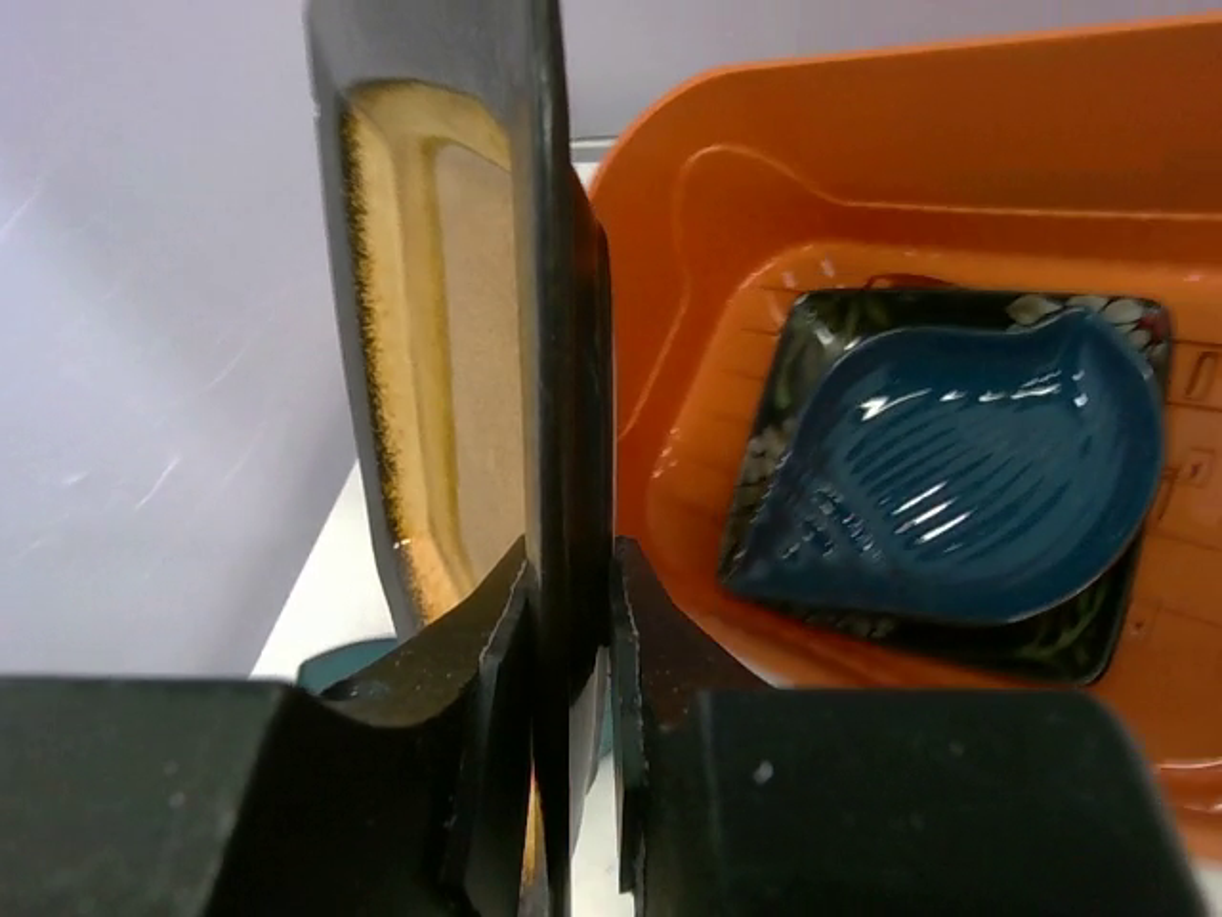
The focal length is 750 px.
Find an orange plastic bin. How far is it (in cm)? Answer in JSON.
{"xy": [1041, 161], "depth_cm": 34.5}
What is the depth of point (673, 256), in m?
0.463
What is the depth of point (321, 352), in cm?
74.7
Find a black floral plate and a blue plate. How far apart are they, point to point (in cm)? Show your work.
Black floral plate: pixel (1062, 644), depth ≈ 32.8 cm
Blue plate: pixel (969, 472), depth ≈ 35.0 cm
Difference in the image plane ≈ 8.3 cm
Depth difference = 35.0 − 32.8 = 2.2 cm
Distance = √(difference in the image plane² + depth difference²) = √(8.3² + 2.2²) = 8.6 cm
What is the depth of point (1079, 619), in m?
0.327
